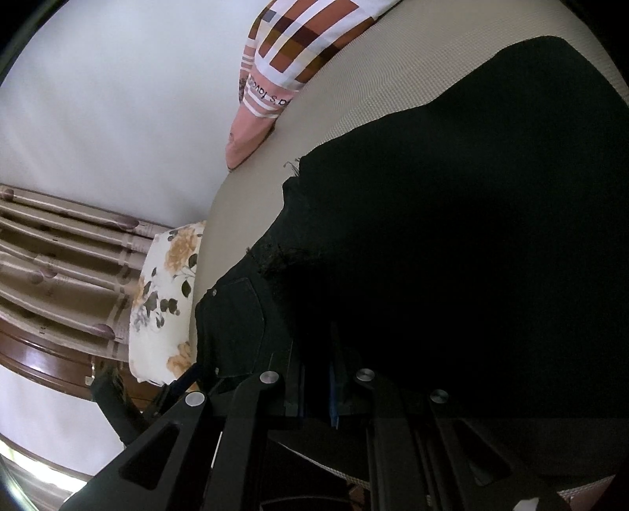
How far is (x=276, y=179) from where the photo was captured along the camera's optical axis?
305 mm

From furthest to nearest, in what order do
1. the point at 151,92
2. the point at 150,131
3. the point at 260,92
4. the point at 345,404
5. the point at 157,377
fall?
1. the point at 157,377
2. the point at 150,131
3. the point at 151,92
4. the point at 260,92
5. the point at 345,404

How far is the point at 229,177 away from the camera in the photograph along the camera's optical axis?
1.984ft

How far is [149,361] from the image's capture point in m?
0.657

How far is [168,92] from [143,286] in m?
0.665

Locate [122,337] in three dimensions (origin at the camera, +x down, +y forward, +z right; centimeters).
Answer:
(30.8, 80.6, -85.2)

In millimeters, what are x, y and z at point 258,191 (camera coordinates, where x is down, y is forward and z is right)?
(-121, 358, -84)

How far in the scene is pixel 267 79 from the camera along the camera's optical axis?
0.286 metres

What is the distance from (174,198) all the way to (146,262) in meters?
0.299

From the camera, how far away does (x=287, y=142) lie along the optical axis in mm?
311

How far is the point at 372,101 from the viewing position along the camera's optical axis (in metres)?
0.174

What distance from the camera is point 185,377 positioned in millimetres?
256

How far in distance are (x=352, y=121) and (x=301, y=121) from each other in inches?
5.01

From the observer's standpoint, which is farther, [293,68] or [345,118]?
[293,68]

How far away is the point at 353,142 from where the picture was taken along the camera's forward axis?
0.160 m

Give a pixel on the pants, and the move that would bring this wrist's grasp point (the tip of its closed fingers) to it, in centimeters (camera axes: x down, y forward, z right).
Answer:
[472, 236], offset (-5.1, -3.5, 7.3)

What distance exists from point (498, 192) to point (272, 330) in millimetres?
196

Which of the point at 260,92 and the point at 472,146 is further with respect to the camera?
the point at 260,92
